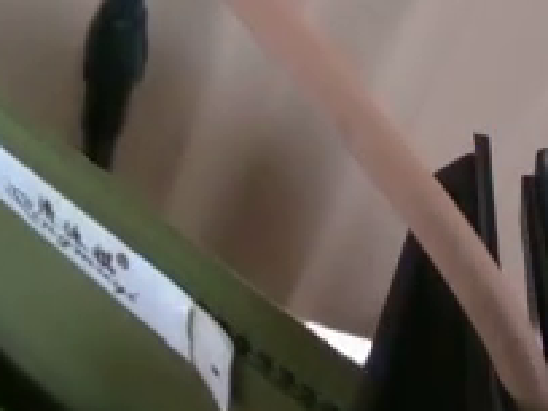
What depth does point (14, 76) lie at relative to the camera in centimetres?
79.7

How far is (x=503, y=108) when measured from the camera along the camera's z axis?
0.889 meters

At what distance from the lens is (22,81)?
2.638ft

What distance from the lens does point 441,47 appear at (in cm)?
81.4
